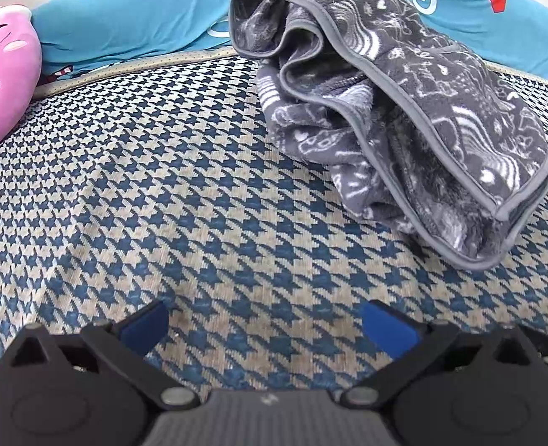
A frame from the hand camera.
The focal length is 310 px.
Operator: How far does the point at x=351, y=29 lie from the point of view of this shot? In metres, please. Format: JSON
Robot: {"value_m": 0.186}
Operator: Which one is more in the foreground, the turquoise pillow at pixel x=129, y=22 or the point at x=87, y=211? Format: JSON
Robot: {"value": "point at x=87, y=211"}
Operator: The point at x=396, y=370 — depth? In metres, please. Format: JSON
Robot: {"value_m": 0.067}
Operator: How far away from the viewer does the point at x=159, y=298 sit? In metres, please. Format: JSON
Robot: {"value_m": 0.197}
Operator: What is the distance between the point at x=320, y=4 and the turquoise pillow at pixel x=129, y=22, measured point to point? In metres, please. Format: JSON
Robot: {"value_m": 0.389}
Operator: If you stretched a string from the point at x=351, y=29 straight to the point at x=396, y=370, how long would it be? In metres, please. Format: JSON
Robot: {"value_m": 0.212}
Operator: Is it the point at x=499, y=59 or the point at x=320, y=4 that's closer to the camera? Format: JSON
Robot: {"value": "point at x=320, y=4"}
